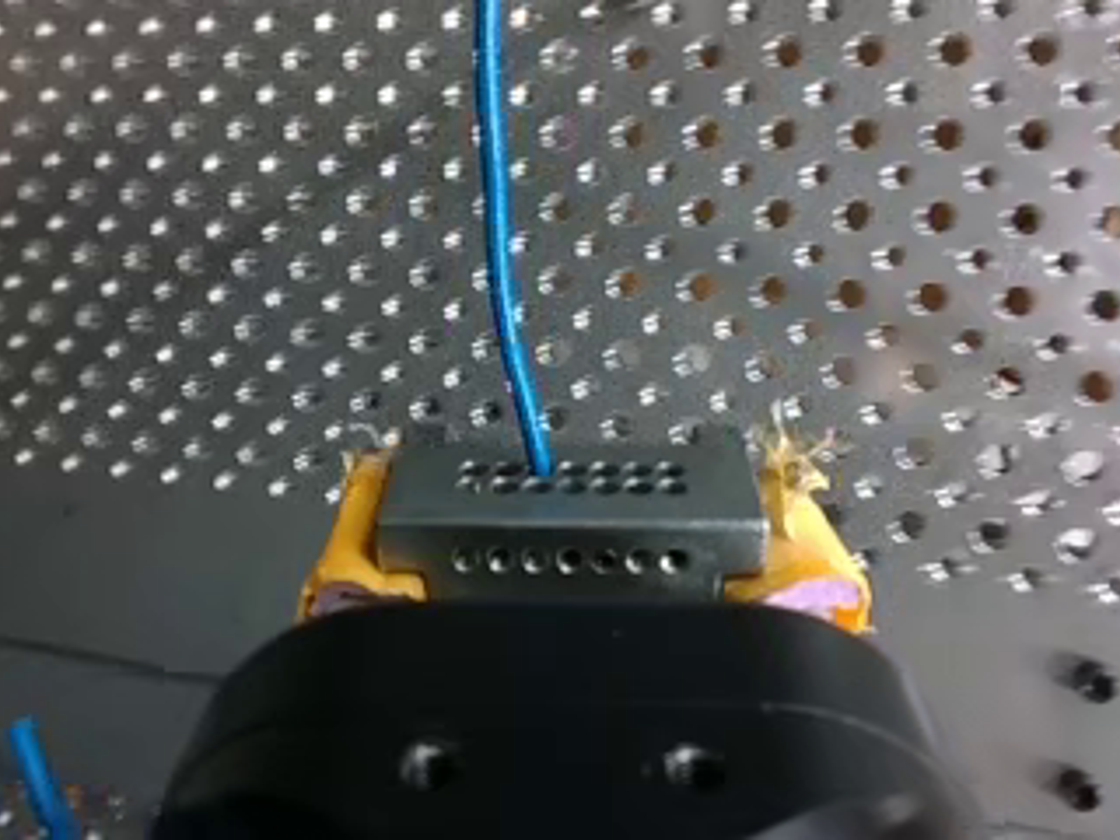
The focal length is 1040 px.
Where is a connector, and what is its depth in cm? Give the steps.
Position in the image: (561, 533)
Opposite edges: (373, 535), (761, 509)
Apparent size = sqrt((761 - 373)^2 + (535 - 509)^2) = 389 px
True size: about 4.3 cm
Distance from the camera = focal length * true size / apparent size = 1040 * 4.3 / 389 = 11.5 cm
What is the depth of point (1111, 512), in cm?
26.4
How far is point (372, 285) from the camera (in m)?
0.31
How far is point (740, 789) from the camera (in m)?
0.07
